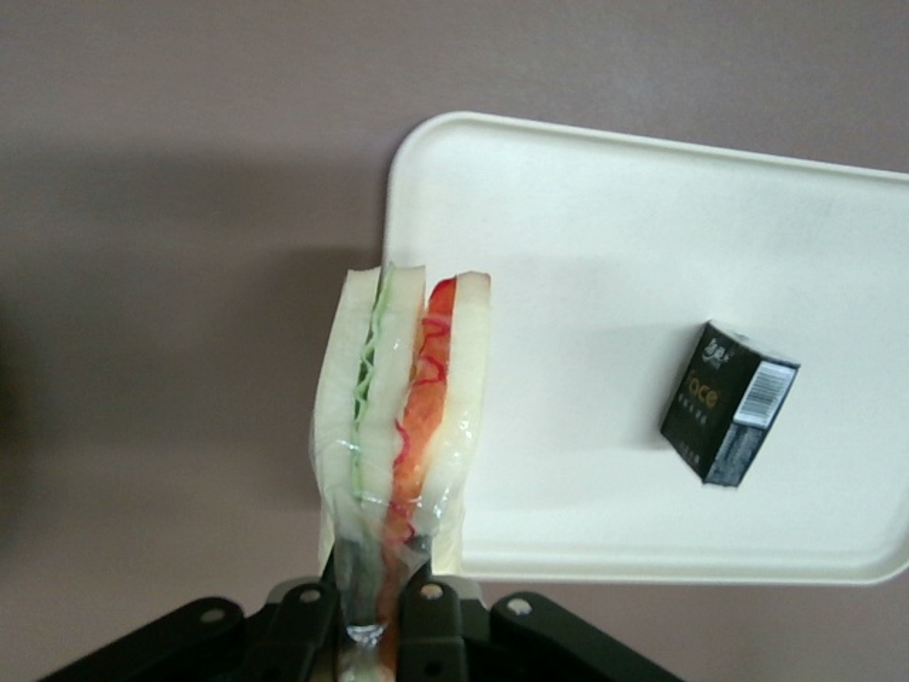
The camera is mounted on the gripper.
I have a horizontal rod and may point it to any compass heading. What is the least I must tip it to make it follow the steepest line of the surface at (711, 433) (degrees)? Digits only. 85
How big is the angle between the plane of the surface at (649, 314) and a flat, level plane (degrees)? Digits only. 1
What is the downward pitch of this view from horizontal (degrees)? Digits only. 70
